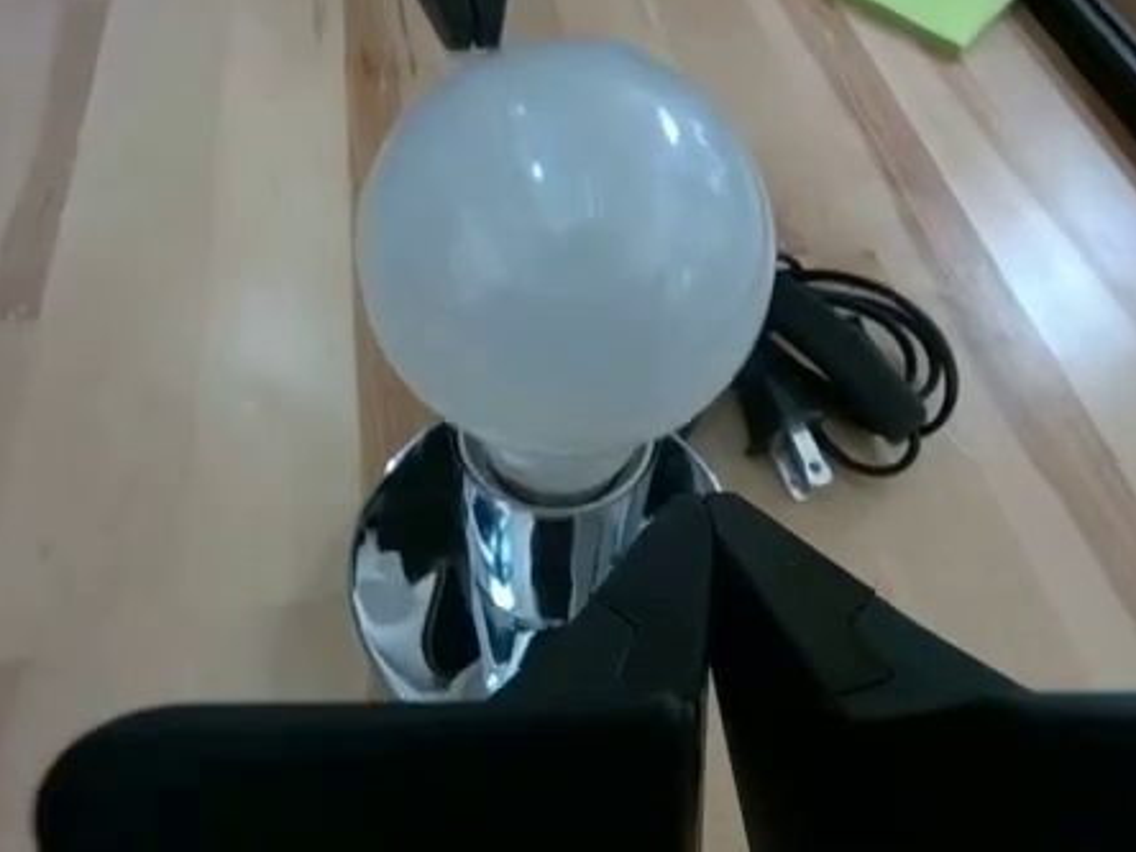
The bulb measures 0.058 m across.
